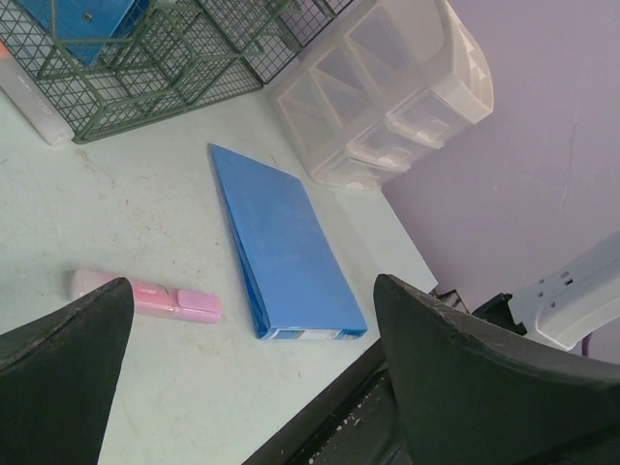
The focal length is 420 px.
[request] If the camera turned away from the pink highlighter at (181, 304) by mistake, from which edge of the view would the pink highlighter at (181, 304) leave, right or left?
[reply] Left.
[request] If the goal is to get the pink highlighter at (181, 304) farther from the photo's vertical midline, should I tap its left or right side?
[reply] Right.
